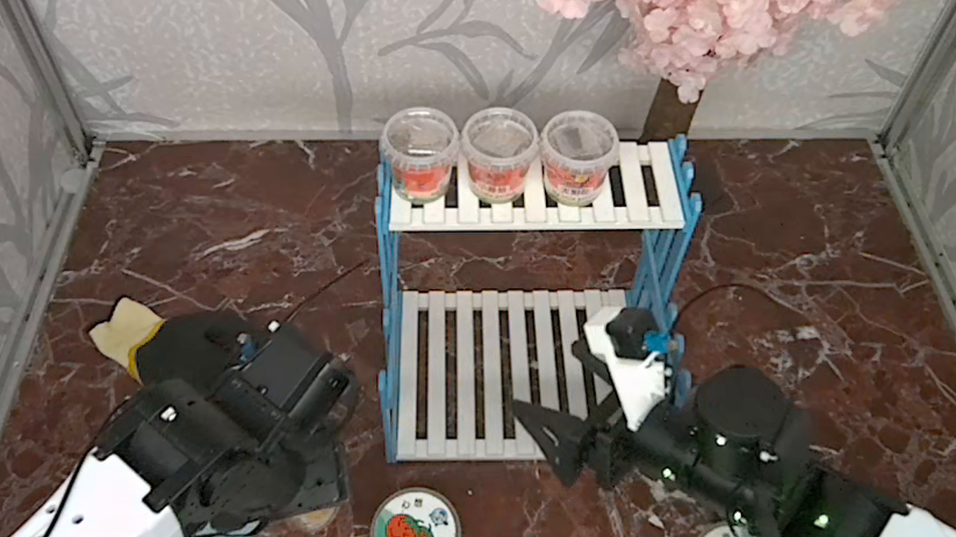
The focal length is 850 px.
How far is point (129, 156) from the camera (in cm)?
121.5
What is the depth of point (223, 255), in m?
1.104
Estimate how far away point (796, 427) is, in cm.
56.3
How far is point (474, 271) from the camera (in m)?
1.091
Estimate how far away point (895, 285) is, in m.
1.076
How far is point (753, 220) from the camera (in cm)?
115.1
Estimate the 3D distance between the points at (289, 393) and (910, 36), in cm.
99.7
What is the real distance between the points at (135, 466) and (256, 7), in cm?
74.5
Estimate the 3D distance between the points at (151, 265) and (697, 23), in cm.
71.9
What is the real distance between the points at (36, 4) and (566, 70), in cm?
69.9
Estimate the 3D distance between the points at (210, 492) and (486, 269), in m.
0.628
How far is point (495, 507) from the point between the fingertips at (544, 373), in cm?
22.5
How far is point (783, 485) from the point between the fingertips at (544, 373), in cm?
22.9
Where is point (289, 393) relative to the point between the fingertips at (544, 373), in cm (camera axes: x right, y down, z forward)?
-18.9, -2.1, -18.2
